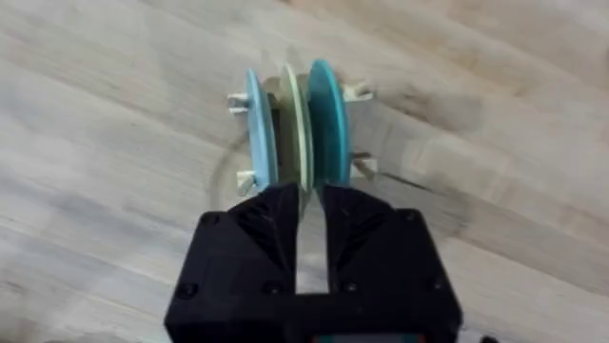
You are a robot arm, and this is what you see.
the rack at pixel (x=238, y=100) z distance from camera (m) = 0.296
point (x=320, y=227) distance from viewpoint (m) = 0.332
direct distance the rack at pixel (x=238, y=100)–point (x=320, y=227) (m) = 0.139
